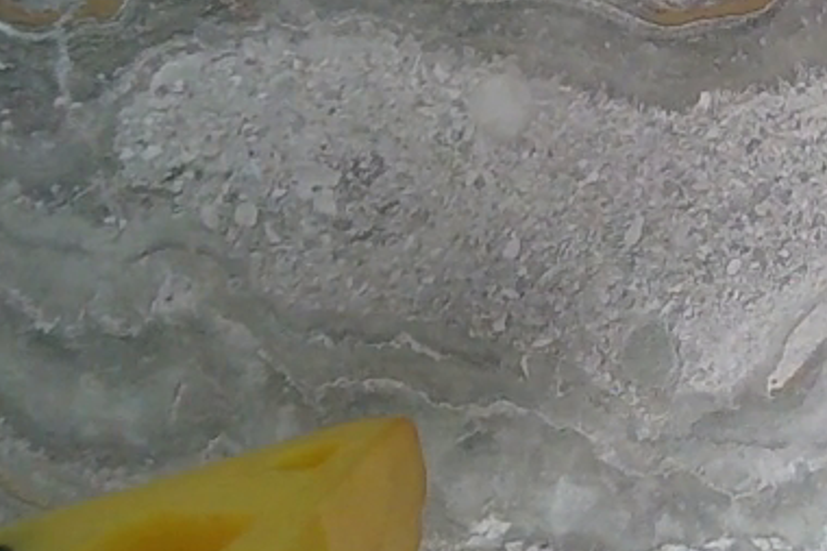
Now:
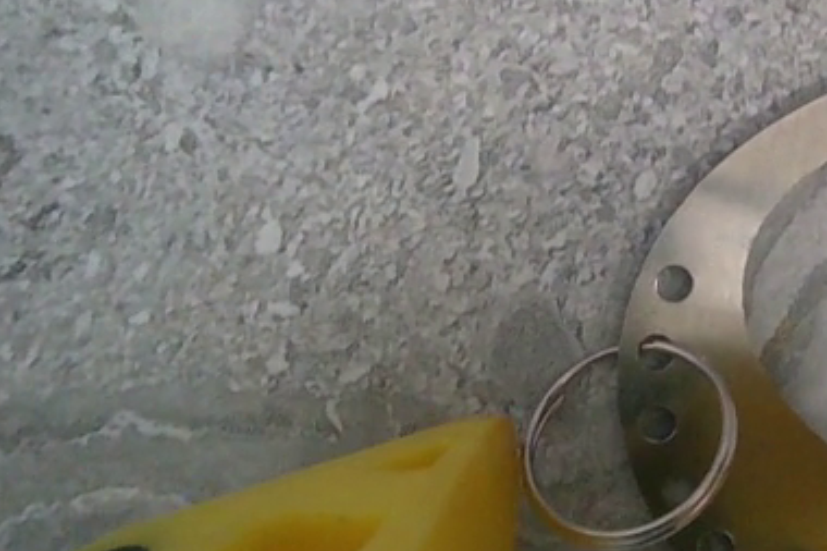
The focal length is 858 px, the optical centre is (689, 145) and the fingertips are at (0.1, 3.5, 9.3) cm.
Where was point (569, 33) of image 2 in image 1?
[707, 167]
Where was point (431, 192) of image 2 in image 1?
[610, 243]
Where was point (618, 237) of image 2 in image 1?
[712, 294]
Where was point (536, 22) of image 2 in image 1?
[689, 157]
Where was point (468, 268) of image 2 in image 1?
[621, 294]
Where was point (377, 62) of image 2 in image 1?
[595, 159]
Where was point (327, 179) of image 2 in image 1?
[552, 222]
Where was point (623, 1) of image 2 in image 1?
[741, 155]
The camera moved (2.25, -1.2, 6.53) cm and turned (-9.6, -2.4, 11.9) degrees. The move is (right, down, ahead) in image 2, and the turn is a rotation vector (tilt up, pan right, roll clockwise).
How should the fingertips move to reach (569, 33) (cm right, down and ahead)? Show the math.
Match in image 1: (707, 167)
Lens distortion: small
Corrected for the turn = (707, 167) rotated by (9.6, 2.4, -11.9) degrees = (732, 15)
Parallax in x = 732 - 569 = 163 px
Pixels from centre = 732 - 689 = 43 px
Depth = (focal length × move right - pixels from centre × move ahead) / parallax = (858 × 2.25 - 43 × 6.53) / 163 = (1930.5 - 280.79) / 163 = 1649.71 / 163 = 10.1 cm
Right of the camera = (x - centre x) × depth / focal length = (569 - 689) × 10.1 / 858 = -1.4 cm
Down from the camera = (y - centre y) × depth / focal length = (33 - 145) × 10.1 / 858 = -1.3 cm
Offset = (right, down, depth) - fingertips = (-1.4, -1.3, 10.1) - (0.1, 3.5, 9.3) = (-1.5, -4.8, 0.8) cm
Would closing now pinch that exact spot? no
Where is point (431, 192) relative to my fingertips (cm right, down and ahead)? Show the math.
Match in image 1: (610, 243)
Lens distortion: small
Corrected for the turn = (610, 243) rotated by (9.6, 2.4, -11.9) degrees = (653, 110)
Parallax in x = 653 - 431 = 222 px
Pixels from centre = 653 - 689 = -36 px
Depth = (focal length × move right - pixels from centre × move ahead) / parallax = (858 × 2.25 - (-36) × 6.53) / 222 = (1930.5 - (-235.08)) / 222 = 2165.58 / 222 = 9.8 cm
Right of the camera = (x - centre x) × depth / focal length = (431 - 689) × 9.8 / 858 = -2.9 cm
Down from the camera = (y - centre y) × depth / focal length = (192 - 145) × 9.8 / 858 = 0.5 cm
Offset = (right, down, depth) - fingertips = (-2.9, 0.5, 9.8) - (0.1, 3.5, 9.3) = (-3.0, -3.0, 0.5) cm
Would closing now pinch that exact spot? no
